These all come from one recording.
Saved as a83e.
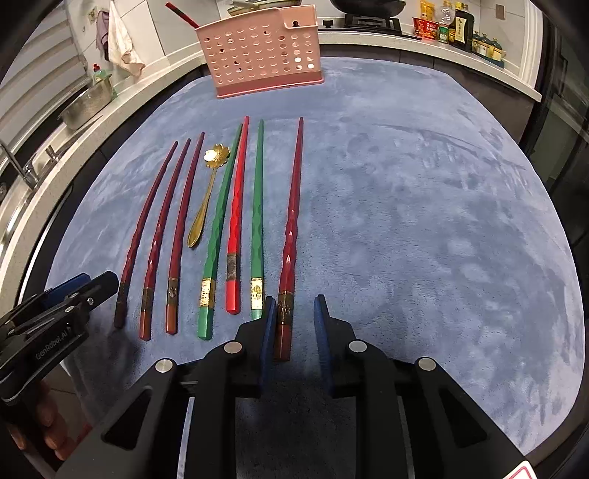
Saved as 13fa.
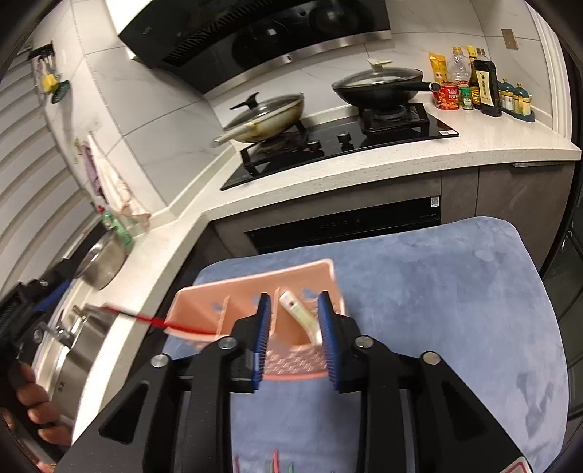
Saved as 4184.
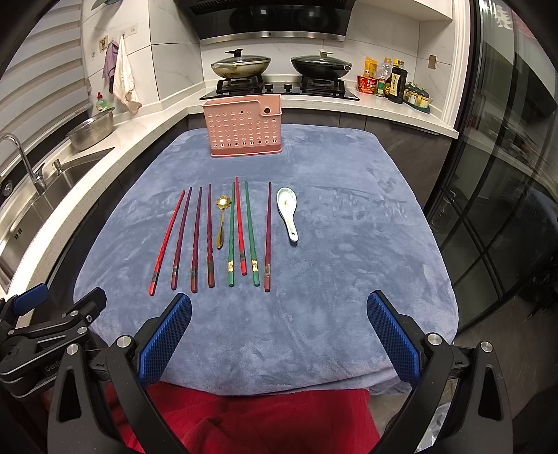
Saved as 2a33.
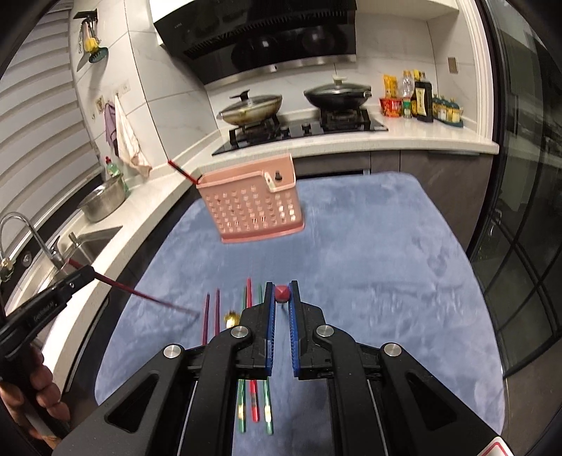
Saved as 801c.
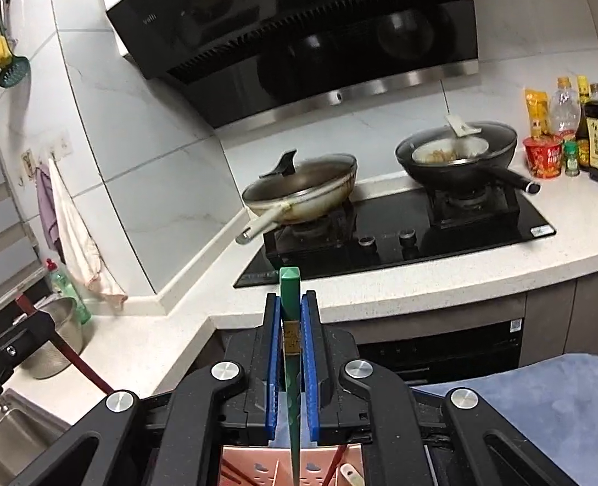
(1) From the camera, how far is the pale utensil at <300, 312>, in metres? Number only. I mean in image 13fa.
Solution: 0.224
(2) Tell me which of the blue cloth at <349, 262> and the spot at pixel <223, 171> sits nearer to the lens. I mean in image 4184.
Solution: blue cloth at <349, 262>
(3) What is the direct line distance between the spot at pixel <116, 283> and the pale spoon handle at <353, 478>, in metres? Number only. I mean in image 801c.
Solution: 0.751
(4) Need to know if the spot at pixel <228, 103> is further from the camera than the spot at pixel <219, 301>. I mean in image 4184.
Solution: Yep.
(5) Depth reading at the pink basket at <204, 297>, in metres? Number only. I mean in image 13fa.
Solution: 0.251
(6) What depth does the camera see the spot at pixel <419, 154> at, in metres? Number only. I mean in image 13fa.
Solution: 0.437
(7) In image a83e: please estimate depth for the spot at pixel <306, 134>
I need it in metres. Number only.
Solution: 0.216
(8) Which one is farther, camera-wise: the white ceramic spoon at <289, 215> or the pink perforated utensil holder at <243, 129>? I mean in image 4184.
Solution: pink perforated utensil holder
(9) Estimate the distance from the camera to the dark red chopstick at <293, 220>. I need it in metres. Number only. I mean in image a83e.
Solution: 0.160
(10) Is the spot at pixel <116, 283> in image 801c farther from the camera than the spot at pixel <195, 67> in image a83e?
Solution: Yep.
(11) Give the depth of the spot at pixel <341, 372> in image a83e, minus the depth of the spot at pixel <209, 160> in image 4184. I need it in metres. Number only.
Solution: -0.449
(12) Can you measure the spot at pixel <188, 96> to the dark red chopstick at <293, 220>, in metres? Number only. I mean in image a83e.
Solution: 0.442
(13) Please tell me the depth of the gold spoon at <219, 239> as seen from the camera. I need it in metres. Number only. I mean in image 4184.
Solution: 0.339
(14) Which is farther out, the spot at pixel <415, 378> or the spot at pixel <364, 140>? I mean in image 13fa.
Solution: spot at pixel <364, 140>
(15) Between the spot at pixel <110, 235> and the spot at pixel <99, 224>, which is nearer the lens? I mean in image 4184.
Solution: spot at pixel <110, 235>
